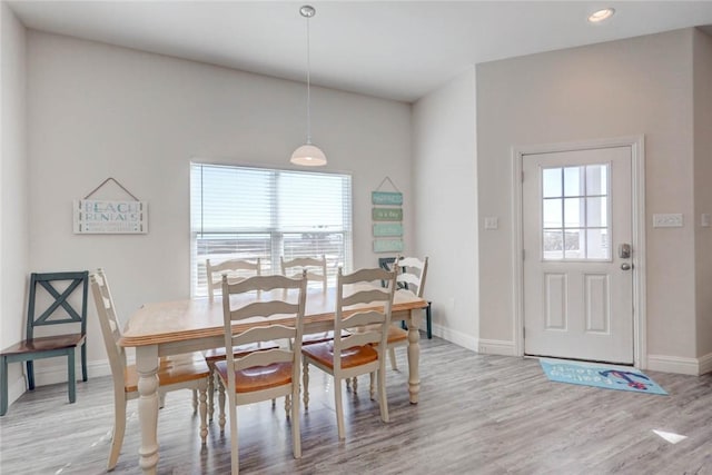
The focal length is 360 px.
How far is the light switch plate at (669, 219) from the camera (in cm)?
305.1
